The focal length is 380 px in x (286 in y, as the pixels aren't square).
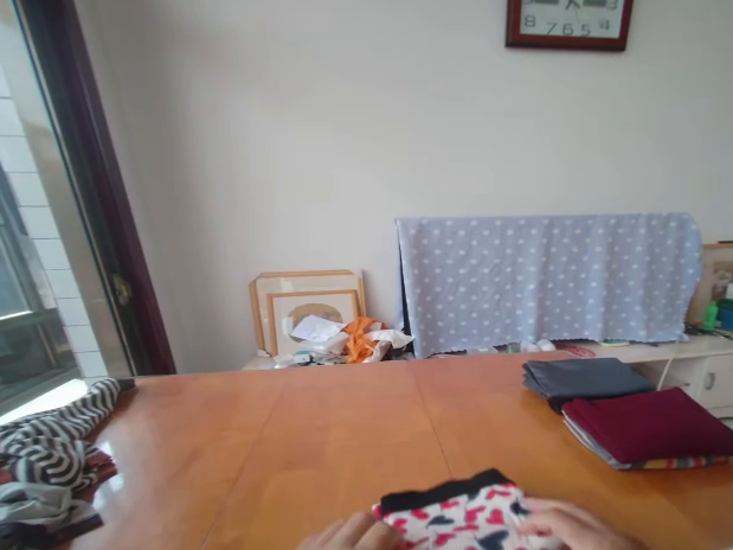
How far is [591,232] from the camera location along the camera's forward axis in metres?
1.51

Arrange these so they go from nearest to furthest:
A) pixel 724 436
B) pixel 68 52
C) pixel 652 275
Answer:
1. pixel 724 436
2. pixel 68 52
3. pixel 652 275

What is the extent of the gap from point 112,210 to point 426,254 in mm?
1090

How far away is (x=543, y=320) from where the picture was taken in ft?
5.10

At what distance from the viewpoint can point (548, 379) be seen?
65.9cm

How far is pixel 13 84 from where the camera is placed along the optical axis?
131.1 cm

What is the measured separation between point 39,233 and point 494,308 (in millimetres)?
1701

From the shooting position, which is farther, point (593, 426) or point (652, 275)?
point (652, 275)

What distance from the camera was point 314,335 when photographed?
1637 millimetres

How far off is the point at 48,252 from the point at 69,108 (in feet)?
2.06

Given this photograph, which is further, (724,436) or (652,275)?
(652,275)

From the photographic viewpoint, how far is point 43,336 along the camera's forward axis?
3.41 metres

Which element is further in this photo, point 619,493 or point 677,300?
point 677,300

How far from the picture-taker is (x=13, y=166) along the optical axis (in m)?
1.43

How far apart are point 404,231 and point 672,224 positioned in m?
1.18

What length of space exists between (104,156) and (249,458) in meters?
1.37

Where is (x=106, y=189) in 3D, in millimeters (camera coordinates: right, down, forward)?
(-838, -355, 1418)

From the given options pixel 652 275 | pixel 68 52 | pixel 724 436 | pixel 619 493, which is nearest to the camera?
pixel 619 493

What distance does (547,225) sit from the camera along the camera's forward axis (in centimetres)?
148.4

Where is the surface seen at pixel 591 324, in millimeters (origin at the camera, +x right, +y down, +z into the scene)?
(1021, 295, 1565)

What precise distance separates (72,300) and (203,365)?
0.64m

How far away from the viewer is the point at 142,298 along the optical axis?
1.53 m

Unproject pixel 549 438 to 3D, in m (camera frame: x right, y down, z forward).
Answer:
(0.298, 0.352, 0.543)
